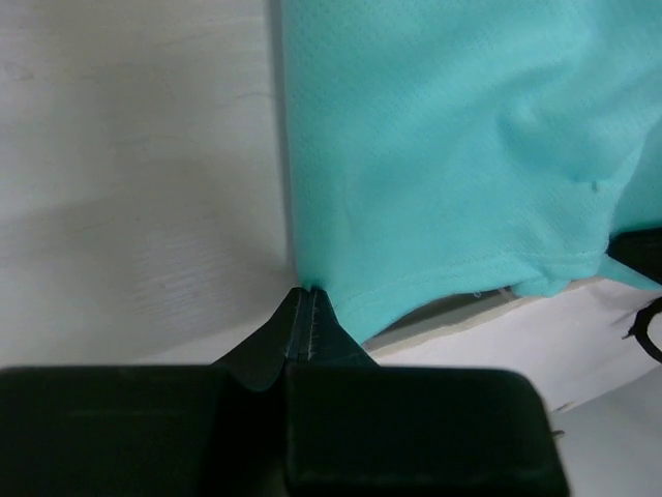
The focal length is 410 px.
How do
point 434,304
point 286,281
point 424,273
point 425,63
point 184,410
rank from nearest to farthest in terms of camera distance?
point 184,410 → point 425,63 → point 286,281 → point 424,273 → point 434,304

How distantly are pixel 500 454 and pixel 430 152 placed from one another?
4.64 inches

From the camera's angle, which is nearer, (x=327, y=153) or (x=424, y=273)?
(x=327, y=153)

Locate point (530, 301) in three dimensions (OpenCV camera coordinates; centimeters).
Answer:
(11.7, 2.7, 23.5)

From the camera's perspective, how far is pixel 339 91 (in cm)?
11.0

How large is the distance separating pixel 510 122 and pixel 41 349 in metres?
0.17

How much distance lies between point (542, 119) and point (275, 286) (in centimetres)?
11.1

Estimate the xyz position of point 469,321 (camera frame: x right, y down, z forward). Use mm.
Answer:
(77, 36, 223)

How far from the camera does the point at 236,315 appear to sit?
15.0 cm

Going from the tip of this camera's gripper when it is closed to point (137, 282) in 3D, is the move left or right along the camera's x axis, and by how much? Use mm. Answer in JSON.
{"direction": "left", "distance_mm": 52}

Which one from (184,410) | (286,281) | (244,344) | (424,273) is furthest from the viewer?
(424,273)

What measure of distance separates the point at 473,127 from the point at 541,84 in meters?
0.03

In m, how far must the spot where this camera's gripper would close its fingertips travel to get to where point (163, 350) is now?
0.06

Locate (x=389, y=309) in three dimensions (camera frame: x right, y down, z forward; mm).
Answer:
(27, 24, 182)

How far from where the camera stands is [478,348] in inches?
9.97

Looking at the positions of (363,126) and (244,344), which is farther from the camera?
(363,126)

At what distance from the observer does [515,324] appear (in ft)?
0.82

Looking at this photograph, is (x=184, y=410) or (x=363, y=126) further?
(x=363, y=126)

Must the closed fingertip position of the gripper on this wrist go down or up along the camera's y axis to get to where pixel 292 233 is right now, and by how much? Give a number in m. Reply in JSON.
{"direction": "up", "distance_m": 0.024}

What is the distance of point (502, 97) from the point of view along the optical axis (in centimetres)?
13.1

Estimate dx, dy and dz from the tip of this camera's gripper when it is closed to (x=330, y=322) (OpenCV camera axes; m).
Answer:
(0.006, 0.001, -0.043)

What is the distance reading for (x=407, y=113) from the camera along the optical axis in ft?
0.40

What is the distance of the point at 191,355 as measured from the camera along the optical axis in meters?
0.16

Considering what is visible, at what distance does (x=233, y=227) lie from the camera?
0.12 metres

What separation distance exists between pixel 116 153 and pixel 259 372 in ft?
0.19

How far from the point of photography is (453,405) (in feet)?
0.10

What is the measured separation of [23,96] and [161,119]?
0.03m
